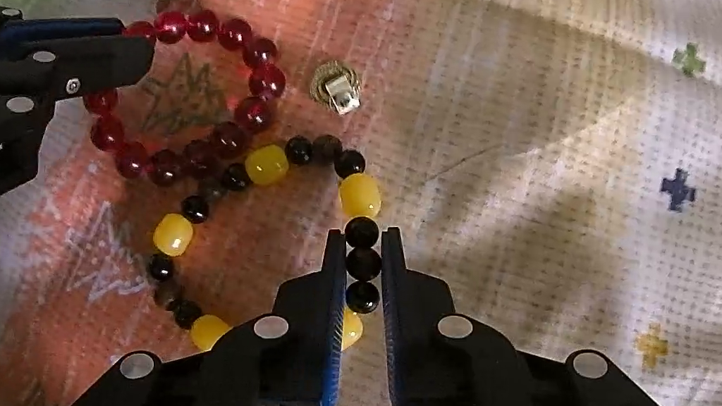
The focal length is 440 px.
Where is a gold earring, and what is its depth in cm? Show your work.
Location: (335, 90)
Edges: (326, 106), (350, 67)
Size in pixels = sqrt((350 - 326)^2 + (106 - 67)^2) = 46 px
Real size: about 1.7 cm
Distance = focal length * real size / size in pixels = 440 * 1.7 / 46 = 16.3 cm
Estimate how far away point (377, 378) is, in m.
0.12
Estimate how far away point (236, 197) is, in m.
0.14
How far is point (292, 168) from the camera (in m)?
0.14
